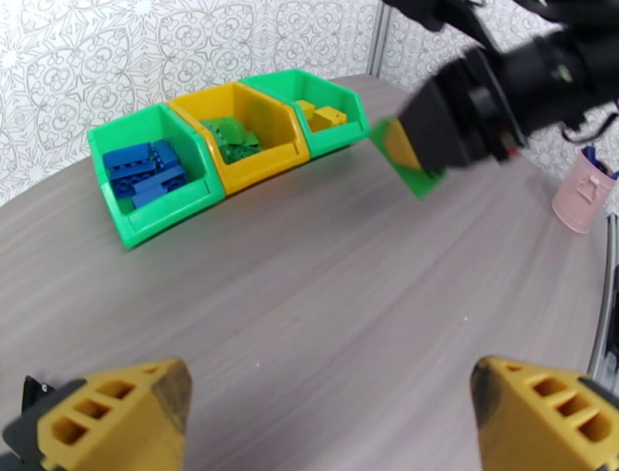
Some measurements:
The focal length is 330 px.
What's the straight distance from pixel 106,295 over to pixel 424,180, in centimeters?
30

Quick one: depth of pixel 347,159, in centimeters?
46

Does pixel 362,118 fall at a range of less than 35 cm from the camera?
No.

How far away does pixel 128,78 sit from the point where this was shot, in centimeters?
42

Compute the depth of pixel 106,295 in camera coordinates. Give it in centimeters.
25

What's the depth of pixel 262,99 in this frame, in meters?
0.40

